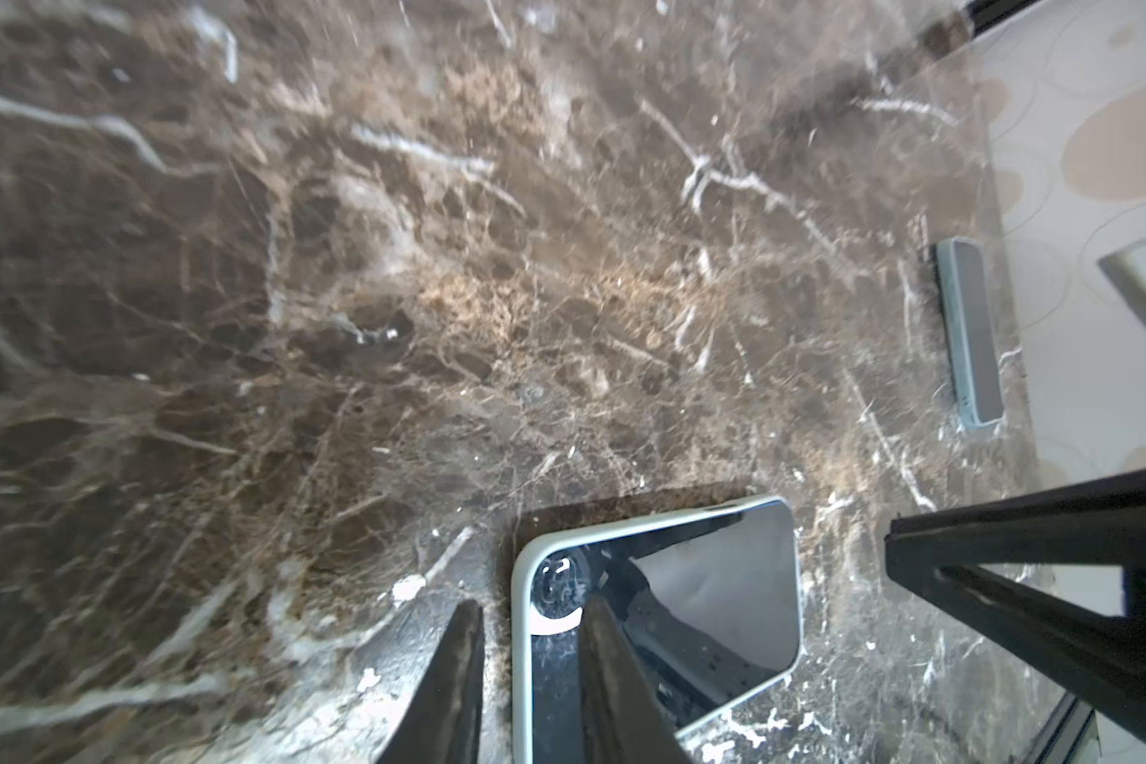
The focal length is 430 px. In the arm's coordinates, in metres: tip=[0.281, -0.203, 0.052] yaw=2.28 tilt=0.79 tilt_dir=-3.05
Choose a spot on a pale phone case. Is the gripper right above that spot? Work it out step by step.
Pale phone case: at (523, 596)
Spot straight below the gripper: (452, 579)
Error right in the picture ≈ 0.020 m
Error up in the picture ≈ -0.005 m
Picture right, in the arm's axes = (cos(yaw), sin(yaw)) = (cos(2.28), sin(2.28)) = (-0.651, 0.759)
Picture up, in the arm's axes = (-sin(yaw), cos(yaw)) = (-0.759, -0.651)
Move = error right × picture right + error up × picture up = 0.020 × (-0.651, 0.759) + (-0.005) × (-0.759, -0.651) = (-0.009, 0.018) m
Goal = tip + move = (0.281, -0.203) + (-0.009, 0.018) = (0.272, -0.185) m
Length of the move = √((-0.009)² + 0.018²) = 0.02012 m
Lined up (within 0.02 m)? 0.02012 ≥ 0.02, so no
